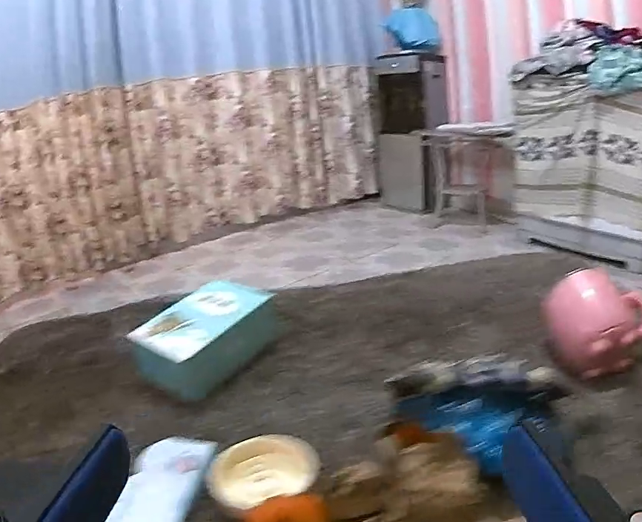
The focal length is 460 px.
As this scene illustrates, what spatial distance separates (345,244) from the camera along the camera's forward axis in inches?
92.73

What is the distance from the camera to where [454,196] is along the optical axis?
2.775 m

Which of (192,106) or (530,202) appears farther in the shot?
(192,106)

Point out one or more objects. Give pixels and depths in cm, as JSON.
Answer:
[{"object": "pale blue packet", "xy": [143, 518], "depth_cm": 22.9}, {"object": "pink mug", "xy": [599, 322], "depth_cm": 30.7}, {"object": "blue plastic bag", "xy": [477, 422], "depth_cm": 23.0}, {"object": "cream lid", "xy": [265, 471], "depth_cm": 26.3}, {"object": "teal box", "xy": [206, 340], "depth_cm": 34.2}]

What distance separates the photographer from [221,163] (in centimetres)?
255.6

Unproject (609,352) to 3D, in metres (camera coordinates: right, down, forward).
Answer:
(0.225, 0.066, 0.301)

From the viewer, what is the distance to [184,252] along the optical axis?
244.7 cm

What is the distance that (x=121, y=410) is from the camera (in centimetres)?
33.1

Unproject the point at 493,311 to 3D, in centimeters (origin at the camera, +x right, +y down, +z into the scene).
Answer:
(17.0, 4.7, 42.8)

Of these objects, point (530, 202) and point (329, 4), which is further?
point (329, 4)

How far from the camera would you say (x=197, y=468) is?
0.876 feet

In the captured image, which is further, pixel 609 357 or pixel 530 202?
pixel 530 202

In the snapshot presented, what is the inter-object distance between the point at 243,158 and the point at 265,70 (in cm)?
55.0

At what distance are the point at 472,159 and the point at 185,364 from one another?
255.6cm

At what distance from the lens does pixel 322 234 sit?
2537 mm

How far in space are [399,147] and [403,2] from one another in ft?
3.334

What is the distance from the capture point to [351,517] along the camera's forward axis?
0.208 metres

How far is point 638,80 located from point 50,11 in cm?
266.2
